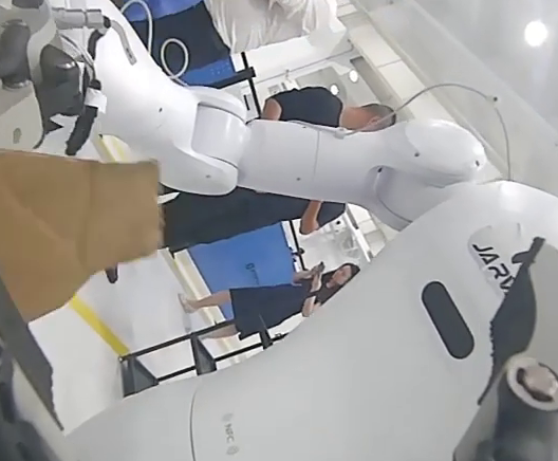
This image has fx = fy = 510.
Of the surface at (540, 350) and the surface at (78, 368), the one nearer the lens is the surface at (540, 350).
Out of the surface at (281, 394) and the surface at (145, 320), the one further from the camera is the surface at (145, 320).
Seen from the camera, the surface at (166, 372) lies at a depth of 283 centimeters.
